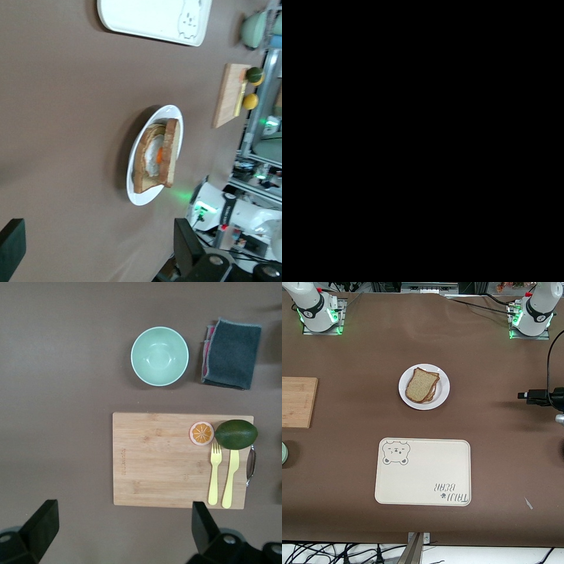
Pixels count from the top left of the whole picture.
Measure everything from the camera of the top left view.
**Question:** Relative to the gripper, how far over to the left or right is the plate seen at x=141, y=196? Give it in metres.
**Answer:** Maybe 0.061 metres right.

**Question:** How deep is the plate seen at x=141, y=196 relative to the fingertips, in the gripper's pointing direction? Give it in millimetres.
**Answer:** 350 millimetres along the approach axis.

